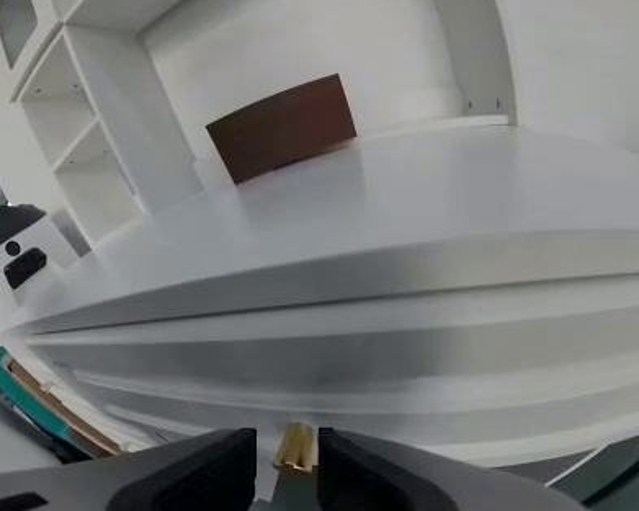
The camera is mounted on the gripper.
In this picture, how far from the camera is the spot at (275, 151) (inches)? A rough figure will do. Write numbers in words. fourteen inches
For this photo, is the spot at (347, 118) or the spot at (193, 193) closer to the camera? the spot at (347, 118)
Compute the depth of the spot at (152, 105) in camera coordinates. (in inches) A rough figure will do. Write numbers in words. twenty inches
What's the depth of the spot at (123, 124) in this frame (inches)? A rough figure will do. Write numbers in words. sixteen inches
